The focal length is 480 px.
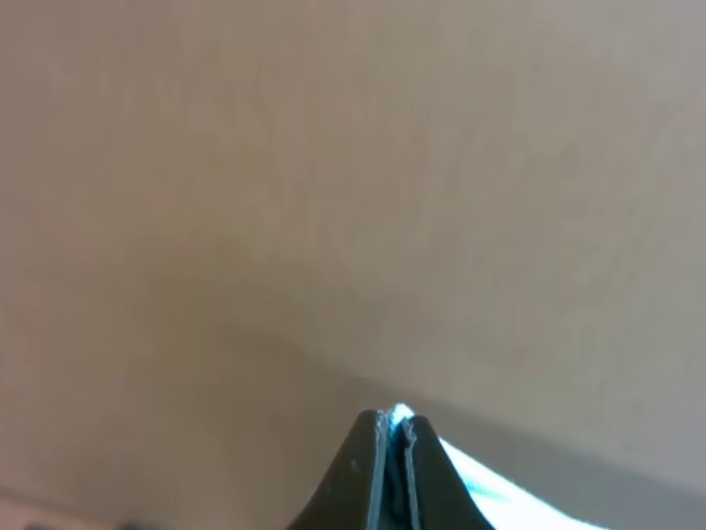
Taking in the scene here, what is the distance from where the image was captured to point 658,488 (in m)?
0.33

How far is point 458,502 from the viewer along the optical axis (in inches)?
2.34

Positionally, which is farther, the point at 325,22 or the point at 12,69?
the point at 12,69

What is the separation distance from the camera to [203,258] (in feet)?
0.95

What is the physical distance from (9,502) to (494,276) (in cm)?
55.3

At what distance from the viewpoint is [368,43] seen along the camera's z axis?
0.20 meters

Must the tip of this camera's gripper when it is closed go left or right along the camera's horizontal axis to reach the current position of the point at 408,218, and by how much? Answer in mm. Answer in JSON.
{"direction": "right", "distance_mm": 21}

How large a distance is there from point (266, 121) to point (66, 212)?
0.14 metres

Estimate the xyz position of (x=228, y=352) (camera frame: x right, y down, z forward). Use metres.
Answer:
(-0.083, 0.059, 0.331)

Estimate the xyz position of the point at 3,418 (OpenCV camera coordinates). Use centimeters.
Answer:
(-29.7, 13.2, 43.3)

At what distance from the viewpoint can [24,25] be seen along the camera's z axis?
23.2 centimetres

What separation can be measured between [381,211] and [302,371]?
137mm

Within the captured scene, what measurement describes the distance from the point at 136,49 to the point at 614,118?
8.55 inches

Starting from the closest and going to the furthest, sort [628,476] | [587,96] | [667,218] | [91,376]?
[587,96]
[667,218]
[628,476]
[91,376]

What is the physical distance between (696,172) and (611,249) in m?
0.05

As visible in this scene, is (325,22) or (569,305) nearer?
(325,22)

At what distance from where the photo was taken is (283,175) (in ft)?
0.81

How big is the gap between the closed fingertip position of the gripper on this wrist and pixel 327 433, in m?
0.28

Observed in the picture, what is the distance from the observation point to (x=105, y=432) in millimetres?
417

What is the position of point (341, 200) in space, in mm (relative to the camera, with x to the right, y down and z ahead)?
(-5, -33, 249)

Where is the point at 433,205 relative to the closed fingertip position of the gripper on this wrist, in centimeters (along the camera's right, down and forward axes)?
(3.3, -6.4, 14.5)

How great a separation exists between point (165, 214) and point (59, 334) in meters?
0.15

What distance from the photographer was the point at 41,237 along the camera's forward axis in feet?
1.00

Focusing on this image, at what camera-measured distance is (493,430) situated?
326 millimetres

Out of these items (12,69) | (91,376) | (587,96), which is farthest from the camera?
(91,376)

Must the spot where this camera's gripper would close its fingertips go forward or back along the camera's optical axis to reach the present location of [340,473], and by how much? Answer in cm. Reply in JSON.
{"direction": "back", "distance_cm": 2.7}

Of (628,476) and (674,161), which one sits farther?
(628,476)
